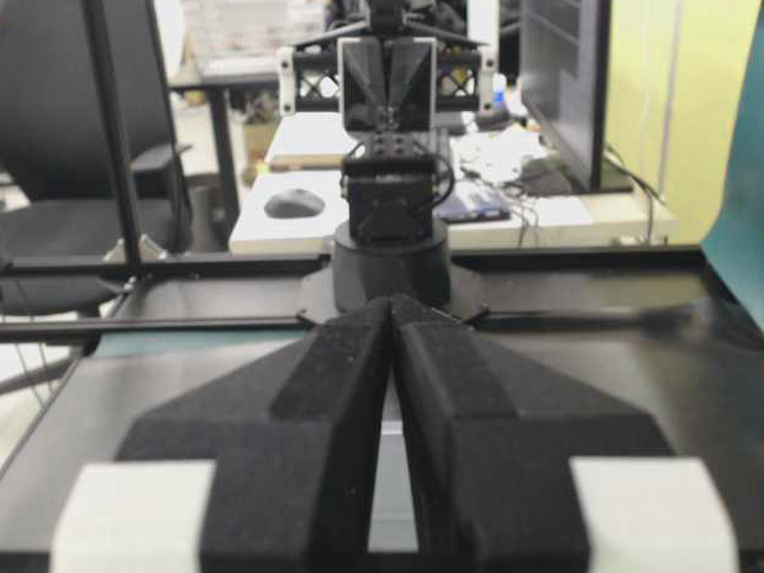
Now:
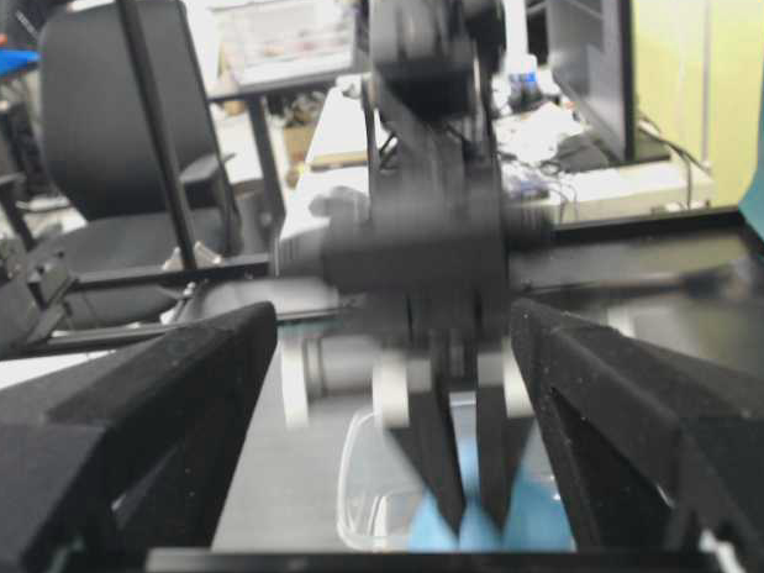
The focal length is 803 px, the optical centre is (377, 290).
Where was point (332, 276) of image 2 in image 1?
moved
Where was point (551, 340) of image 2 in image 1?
on the gripper
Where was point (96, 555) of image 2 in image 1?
on the gripper
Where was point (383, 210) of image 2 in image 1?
moved
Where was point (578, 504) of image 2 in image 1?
on the gripper
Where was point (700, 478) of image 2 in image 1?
on the gripper
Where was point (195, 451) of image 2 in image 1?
on the gripper
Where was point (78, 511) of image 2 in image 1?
on the gripper
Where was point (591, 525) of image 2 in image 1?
on the gripper
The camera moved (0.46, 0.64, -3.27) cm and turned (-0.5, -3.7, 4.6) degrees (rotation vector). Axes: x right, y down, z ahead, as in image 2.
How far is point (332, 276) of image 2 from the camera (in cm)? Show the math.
Same point in image 1: it moved, so can't triangulate
Estimated depth ≈ 30.1 cm
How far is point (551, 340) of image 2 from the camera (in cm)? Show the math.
Same point in image 1: it moves with the camera, so can't triangulate
Estimated depth ≈ 12.8 cm
